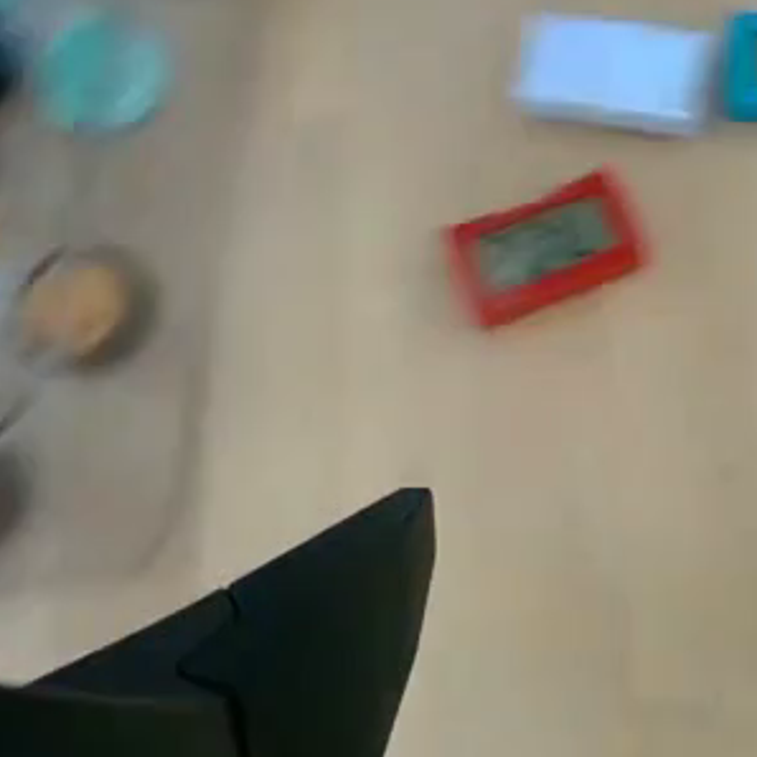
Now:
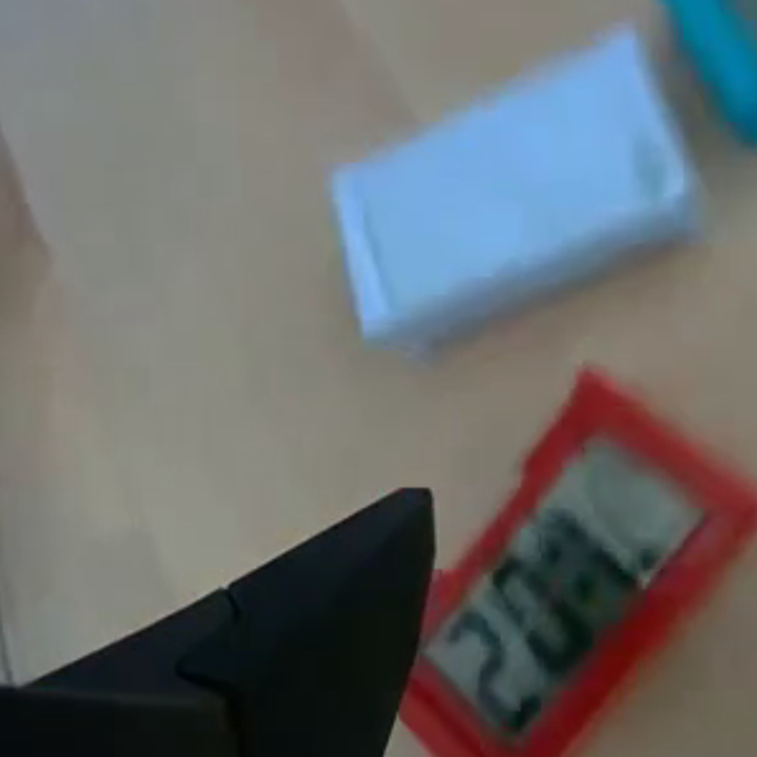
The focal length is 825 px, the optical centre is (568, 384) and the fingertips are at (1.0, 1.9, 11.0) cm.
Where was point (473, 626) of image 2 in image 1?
[501, 242]
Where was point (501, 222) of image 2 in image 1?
[602, 82]
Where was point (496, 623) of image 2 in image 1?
[513, 245]
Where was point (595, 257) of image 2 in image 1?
[635, 124]
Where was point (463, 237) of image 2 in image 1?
[582, 80]
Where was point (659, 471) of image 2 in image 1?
[610, 223]
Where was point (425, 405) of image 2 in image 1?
[515, 144]
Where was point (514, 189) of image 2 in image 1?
[617, 73]
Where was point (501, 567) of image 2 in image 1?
[527, 225]
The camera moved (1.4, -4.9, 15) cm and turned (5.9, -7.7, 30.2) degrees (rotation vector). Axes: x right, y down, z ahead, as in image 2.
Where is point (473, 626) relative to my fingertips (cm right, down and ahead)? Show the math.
In image 1: (501, 242)
Lens distortion: small
Corrected for the turn = (501, 242) rotated by (-5.9, 7.7, -30.2) degrees = (568, 349)
Shift in y = 349 − 626 = -277 px
Pixels from centre = 349 − 384 = -35 px
Depth = (focal length × move down − pixels from centre × move ahead) ÷ shift = (825 × (-4.9) − (-35) × 15) ÷ (-277) = (-4042.5 − (-525)) ÷ (-277) = -3517.5 ÷ (-277) = 12.7 cm
Right of the camera = (x − centre x) × depth ÷ focal length = (473 − 568) × 12.7 ÷ 825 = -1.5 cm
Down from the camera = (y − centre y) × depth ÷ focal length = (626 − 384) × 12.7 ÷ 825 = 3.7 cm
From the fingertips = (right, down, depth) − fingertips = (-1.5, 3.7, 12.7) − (1.0, 1.9, 11.0) = (-2.5, 1.8, 1.7) cm
Between the fingers? no
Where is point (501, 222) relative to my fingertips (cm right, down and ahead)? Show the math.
In image 1: (602, 82)
Lens distortion: small
Corrected for the turn = (602, 82) rotated by (-5.9, 7.7, -30.2) degrees = (575, 166)
Shift in x = 575 − 501 = 74 px
Pixels from centre = 575 − 568 = 7 px
Depth = (focal length × move right − pixels from centre × move ahead) ÷ shift = (825 × 1.4 − 7 × 15) ÷ 74 = (1155 − 105) ÷ 74 = 1050 ÷ 74 = 14.2 cm
Right of the camera = (x − centre x) × depth ÷ focal length = (501 − 568) × 14.2 ÷ 825 = -1.2 cm
Down from the camera = (y − centre y) × depth ÷ focal length = (222 − 384) × 14.2 ÷ 825 = -2.8 cm
From the fingertips = (right, down, depth) − fingertips = (-1.2, -2.8, 14.2) − (1.0, 1.9, 11.0) = (-2.2, -4.7, 3.2) cm
Between the fingers? no
